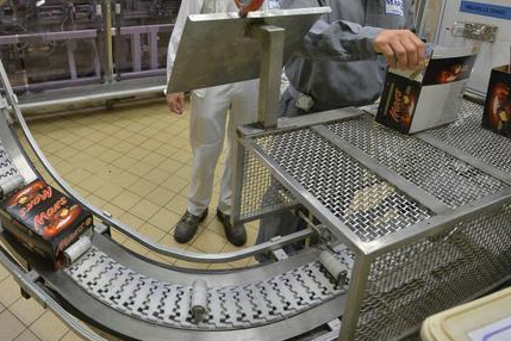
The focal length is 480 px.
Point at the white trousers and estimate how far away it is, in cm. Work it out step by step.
Position in the image: (213, 140)
Endpoints: (199, 215), (230, 84)
Size in pixels = √((230 − 199)² + (215 − 84)²) = 135 px
Real size ≈ 74.9 cm
Depth = focal length × real size ÷ size in pixels = 480 × 74.9 ÷ 135 = 266.3 cm
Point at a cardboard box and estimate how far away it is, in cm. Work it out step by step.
Position in the image: (427, 91)
Endpoints: (382, 124), (478, 51)
Size in pixels = √((478 − 382)² + (124 − 51)²) = 121 px
Real size ≈ 34.2 cm
Depth = focal length × real size ÷ size in pixels = 480 × 34.2 ÷ 121 = 135.7 cm
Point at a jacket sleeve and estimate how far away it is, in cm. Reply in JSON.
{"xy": [184, 12], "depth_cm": 259.2}
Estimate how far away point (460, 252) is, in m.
1.19
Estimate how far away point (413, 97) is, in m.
1.34
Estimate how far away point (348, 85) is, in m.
1.83
